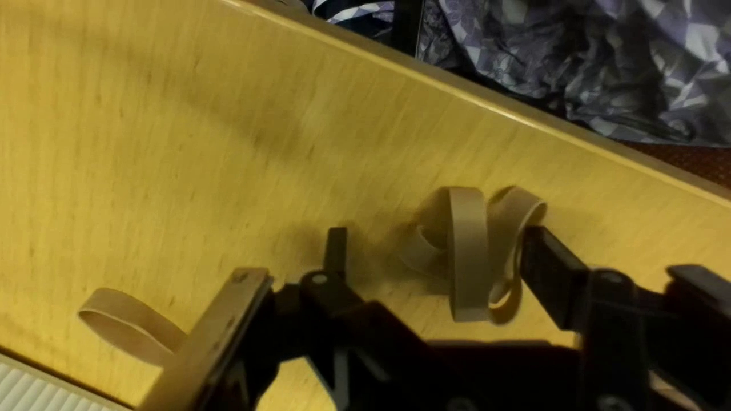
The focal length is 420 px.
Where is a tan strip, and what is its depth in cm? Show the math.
Location: (130, 326)
Edges: (116, 347), (145, 304)
Apparent size = √((145 - 116)² + (347 - 304)²) = 52 px
Real size ≈ 2.6 cm
Distance from the camera = focal length · real size / apparent size = 420 · 2.6 / 52 = 21.0 cm
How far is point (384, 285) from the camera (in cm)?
19.2
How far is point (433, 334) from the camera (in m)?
0.207
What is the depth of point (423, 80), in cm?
14.6
